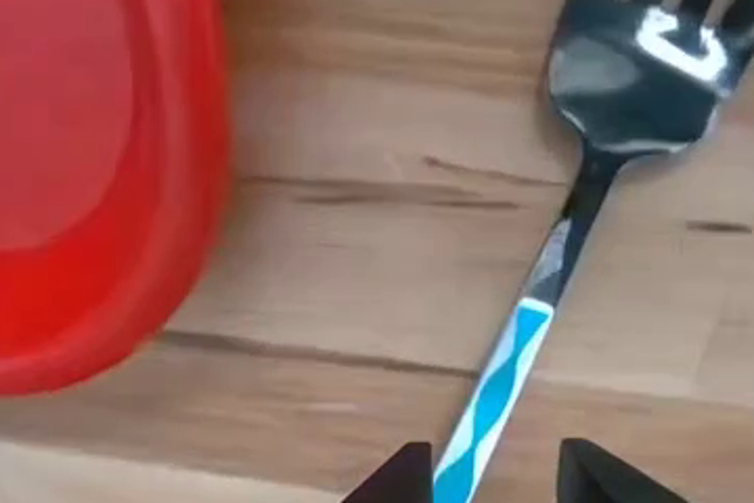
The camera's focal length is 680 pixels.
Q1. How far does the hand need to go straight ahead to be even with the teal patterned handle near <503, 380>? A rough figure will do.
A1. About 3 cm.

Q2. How far would the fingers have to move in a straight line to touch the fork? A rough figure will do.
A2. About 7 cm.

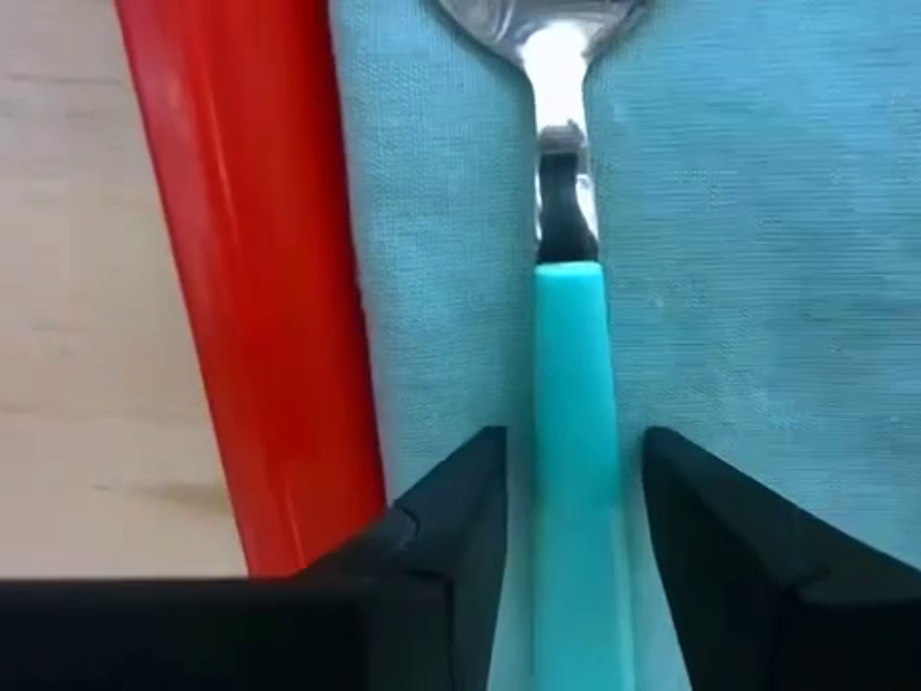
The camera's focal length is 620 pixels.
Q3. How far would the fingers have to move in a straight line to touch the spoon? A rough figure will do.
A3. About 7 cm.

